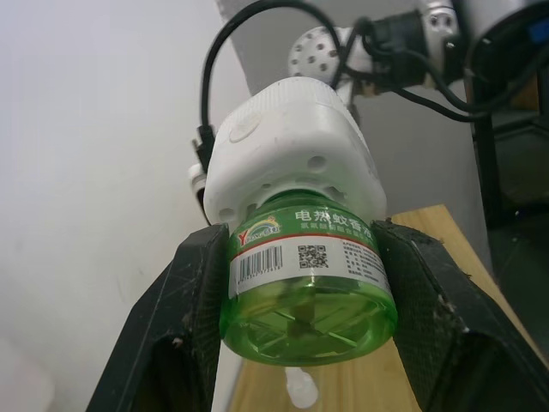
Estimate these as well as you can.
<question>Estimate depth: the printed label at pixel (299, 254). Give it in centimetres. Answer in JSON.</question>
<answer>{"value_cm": 7.2}</answer>
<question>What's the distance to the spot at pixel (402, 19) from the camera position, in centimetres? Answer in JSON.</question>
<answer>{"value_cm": 25.8}</answer>
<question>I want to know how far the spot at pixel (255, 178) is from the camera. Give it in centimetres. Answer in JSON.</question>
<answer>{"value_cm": 9.7}</answer>
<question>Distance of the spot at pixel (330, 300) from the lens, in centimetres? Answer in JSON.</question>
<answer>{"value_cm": 6.9}</answer>
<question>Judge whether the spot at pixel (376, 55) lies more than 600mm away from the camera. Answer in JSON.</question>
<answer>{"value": false}</answer>
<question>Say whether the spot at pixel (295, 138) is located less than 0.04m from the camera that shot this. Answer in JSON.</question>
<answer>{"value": false}</answer>
